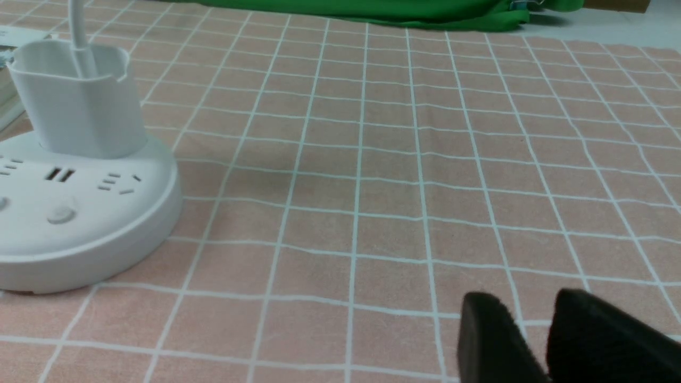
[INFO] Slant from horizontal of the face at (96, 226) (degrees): 13°
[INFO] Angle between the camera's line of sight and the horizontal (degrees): 40°
